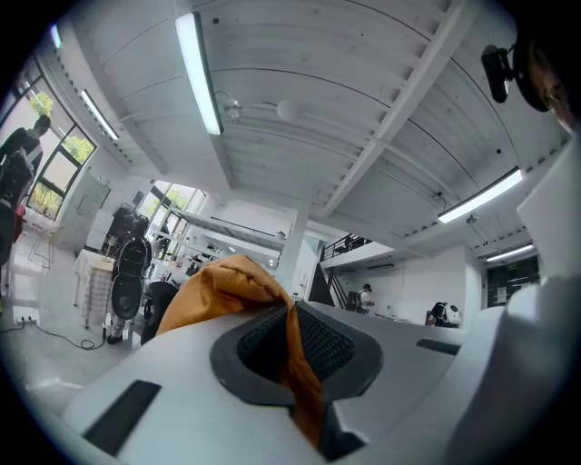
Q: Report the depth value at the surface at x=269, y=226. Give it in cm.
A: About 674.8 cm
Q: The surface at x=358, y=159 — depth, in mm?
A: About 1444 mm
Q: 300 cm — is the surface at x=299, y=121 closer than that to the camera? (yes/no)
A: Yes
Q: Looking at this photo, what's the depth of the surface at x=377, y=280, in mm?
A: About 4524 mm
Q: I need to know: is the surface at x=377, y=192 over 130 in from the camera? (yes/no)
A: No
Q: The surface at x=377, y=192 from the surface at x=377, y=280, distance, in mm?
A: About 4061 mm
